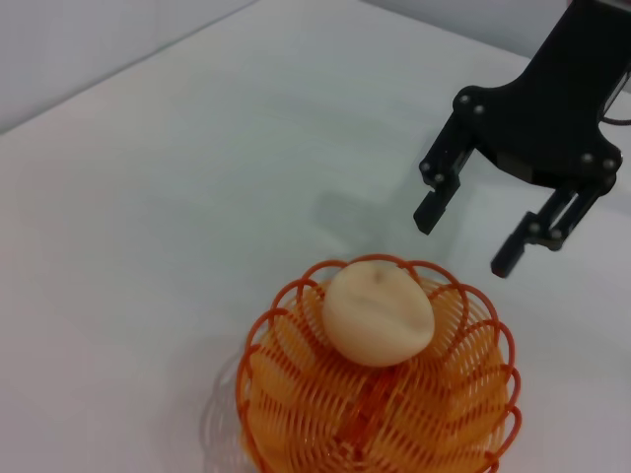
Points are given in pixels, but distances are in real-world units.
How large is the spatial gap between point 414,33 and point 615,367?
1.957ft

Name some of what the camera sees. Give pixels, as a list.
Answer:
- pastry (377,311)
- basket (297,395)

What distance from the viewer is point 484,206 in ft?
1.890

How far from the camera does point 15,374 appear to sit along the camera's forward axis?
353mm

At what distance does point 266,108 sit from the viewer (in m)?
0.642

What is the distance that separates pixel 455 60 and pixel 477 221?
36.9 centimetres

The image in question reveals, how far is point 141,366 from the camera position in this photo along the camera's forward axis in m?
0.374

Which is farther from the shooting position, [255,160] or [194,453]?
[255,160]

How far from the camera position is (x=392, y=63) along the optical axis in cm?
79.2

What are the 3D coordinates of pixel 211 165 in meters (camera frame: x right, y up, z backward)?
(-0.089, 0.068, -0.548)

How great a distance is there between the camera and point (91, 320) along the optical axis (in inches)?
15.51

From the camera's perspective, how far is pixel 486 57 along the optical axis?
871 mm

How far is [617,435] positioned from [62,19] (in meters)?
0.548

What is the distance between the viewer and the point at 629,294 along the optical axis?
0.519m

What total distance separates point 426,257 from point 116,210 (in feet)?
0.836

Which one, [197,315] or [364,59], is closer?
[197,315]

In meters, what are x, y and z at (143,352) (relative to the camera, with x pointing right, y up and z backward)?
(-0.105, -0.072, -0.382)

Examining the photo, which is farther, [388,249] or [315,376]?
[388,249]
